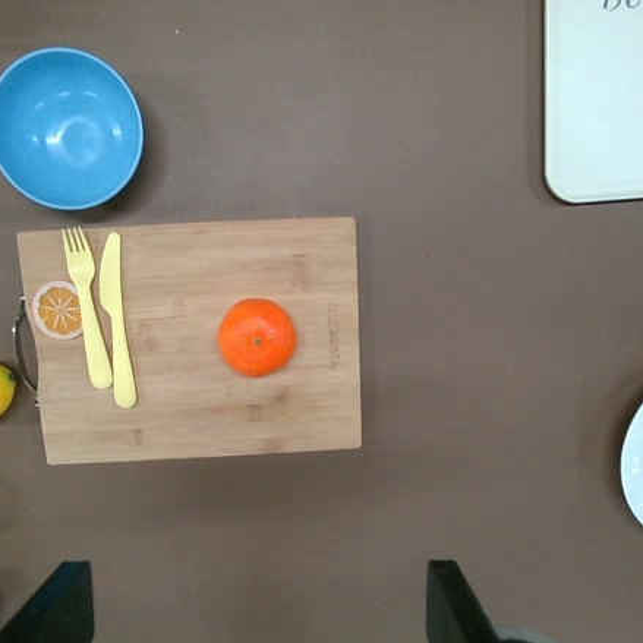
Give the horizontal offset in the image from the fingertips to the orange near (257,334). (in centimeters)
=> For the orange near (257,334): 2.7 cm to the left.
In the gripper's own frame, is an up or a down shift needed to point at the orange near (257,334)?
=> In the gripper frame, pointing straight at the orange near (257,334) requires the gripper to move up.
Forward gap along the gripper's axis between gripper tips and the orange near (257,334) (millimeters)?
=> 358 mm.
